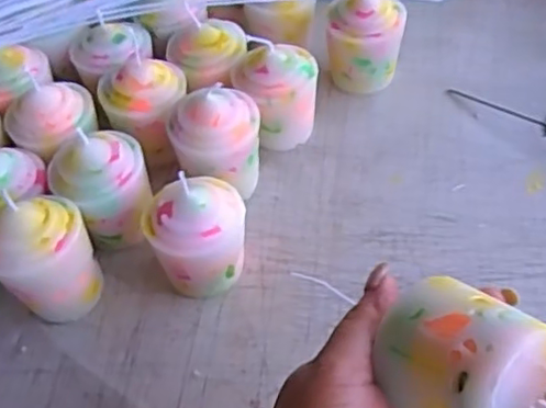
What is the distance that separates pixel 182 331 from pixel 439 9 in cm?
35.7

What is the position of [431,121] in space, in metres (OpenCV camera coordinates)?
(0.116, -0.061, 0.502)

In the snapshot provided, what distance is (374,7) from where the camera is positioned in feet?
1.589

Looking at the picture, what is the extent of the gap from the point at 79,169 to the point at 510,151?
0.944 ft

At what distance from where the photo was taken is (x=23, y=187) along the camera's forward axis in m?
0.417

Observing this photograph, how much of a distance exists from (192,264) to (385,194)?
0.148m

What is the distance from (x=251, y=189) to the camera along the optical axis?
0.471 meters

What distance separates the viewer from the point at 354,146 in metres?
0.495

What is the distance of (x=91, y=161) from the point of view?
40.5cm

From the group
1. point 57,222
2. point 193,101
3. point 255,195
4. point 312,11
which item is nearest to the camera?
point 57,222

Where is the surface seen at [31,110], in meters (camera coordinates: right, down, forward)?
(-0.154, -0.060, 0.445)

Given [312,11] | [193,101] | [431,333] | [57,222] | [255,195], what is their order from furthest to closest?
[312,11], [255,195], [193,101], [57,222], [431,333]

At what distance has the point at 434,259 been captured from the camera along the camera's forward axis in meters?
0.423

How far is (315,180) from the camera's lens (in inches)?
18.75

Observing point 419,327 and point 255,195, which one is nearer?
point 419,327

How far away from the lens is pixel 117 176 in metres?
0.408

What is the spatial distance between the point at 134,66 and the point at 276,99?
0.095 m

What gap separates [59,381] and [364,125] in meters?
0.272

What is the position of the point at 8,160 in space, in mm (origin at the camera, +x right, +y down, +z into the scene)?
(-158, -26, 418)

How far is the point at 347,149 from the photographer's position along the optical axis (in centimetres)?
49.3

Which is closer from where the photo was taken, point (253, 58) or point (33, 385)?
point (33, 385)

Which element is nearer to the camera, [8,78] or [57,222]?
[57,222]

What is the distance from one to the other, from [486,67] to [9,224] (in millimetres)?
367
